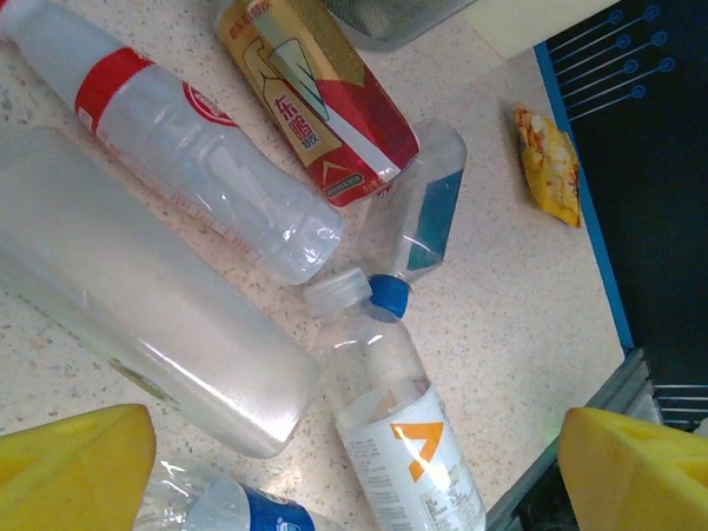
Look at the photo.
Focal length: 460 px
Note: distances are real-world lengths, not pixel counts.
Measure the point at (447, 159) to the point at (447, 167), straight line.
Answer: 0.7 cm
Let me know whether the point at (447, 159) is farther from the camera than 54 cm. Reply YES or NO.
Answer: NO
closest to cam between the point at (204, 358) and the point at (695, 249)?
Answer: The point at (204, 358)
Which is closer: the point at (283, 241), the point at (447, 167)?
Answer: The point at (283, 241)
